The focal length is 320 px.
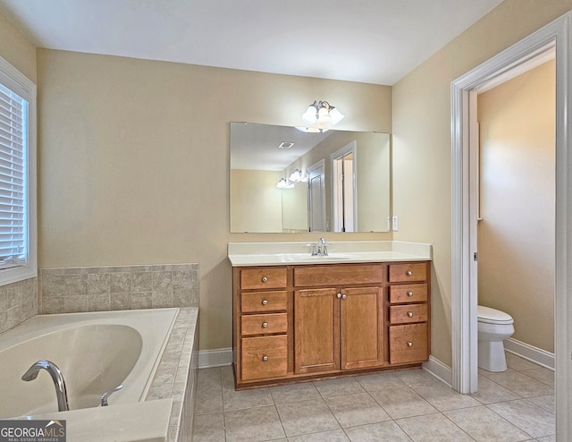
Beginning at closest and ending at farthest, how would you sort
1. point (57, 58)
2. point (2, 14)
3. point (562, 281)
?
1. point (562, 281)
2. point (2, 14)
3. point (57, 58)

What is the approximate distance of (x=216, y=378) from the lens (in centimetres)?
235

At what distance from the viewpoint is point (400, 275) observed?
2.40 m

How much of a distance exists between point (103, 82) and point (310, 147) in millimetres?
1667

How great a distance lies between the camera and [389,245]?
2955 millimetres

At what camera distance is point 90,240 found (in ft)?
7.77

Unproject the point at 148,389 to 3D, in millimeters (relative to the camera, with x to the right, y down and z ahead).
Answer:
(-519, 637, 1220)

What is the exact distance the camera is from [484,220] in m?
3.08

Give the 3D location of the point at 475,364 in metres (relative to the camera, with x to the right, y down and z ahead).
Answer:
(1.25, 0.95, 2.13)

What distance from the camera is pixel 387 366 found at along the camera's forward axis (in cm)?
239

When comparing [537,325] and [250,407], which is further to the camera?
[537,325]

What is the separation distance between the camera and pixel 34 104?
87.1 inches

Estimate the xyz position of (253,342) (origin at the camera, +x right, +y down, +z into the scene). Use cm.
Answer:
(-22, 80, 213)

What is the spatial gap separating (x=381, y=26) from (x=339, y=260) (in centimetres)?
155

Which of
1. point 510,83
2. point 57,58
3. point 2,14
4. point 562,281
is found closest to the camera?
point 562,281

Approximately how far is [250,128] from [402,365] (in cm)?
221

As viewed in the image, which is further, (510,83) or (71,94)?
(510,83)

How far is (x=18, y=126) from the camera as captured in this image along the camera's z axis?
2.08m

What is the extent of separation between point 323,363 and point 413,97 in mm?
2209

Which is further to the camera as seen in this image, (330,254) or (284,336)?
(330,254)

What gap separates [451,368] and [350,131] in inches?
79.0

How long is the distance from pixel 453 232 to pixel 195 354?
1.84m

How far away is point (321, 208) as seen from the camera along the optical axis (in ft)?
9.22
